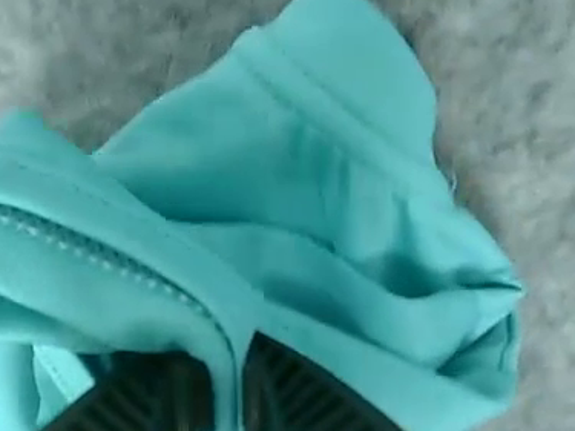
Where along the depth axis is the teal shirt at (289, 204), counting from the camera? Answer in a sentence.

The picture puts the teal shirt at (289, 204) at a depth of 15.1 centimeters.

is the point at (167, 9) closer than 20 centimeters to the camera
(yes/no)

Yes

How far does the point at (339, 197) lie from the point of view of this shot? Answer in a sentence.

Looking through the camera, the point at (339, 197) is about 15.2 centimeters away.

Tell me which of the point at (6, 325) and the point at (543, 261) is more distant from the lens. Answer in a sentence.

Measured from the camera, the farther of the point at (6, 325) and the point at (543, 261) is the point at (543, 261).

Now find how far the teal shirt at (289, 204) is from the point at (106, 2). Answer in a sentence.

From the point at (106, 2) to the teal shirt at (289, 204) it is 6.5 centimeters.

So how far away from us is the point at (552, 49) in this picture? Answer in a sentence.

The z-distance from the camera to the point at (552, 49) is 16.1 centimeters.

